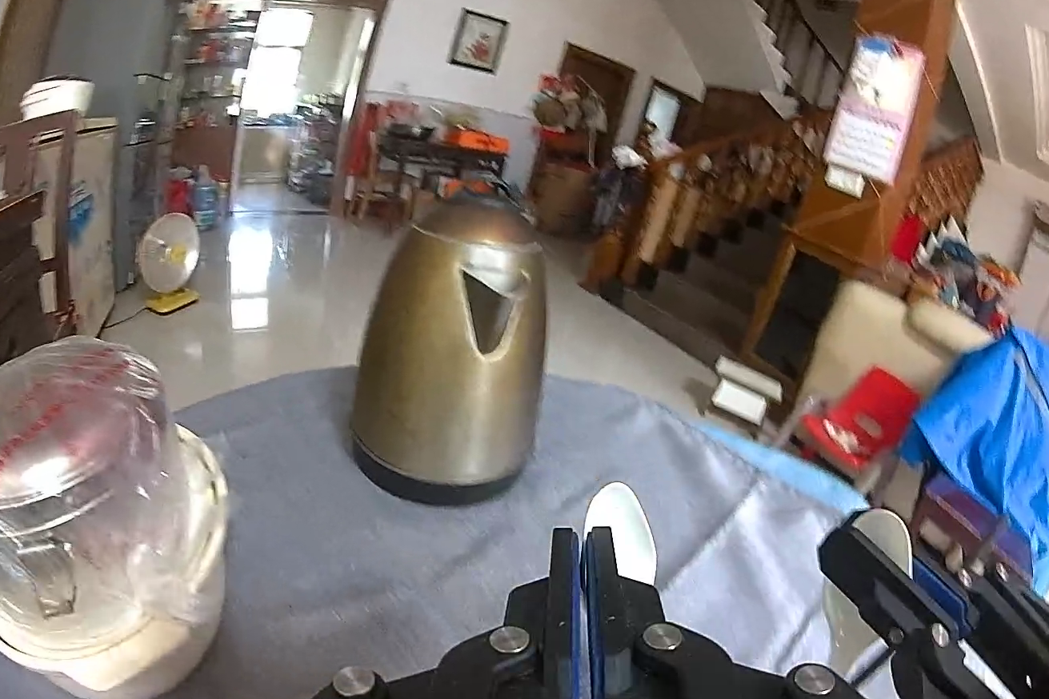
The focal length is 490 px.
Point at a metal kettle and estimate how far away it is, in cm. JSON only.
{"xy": [455, 337], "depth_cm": 31.2}
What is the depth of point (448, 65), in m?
3.37
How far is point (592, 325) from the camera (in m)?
2.66
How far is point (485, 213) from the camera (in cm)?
31.0
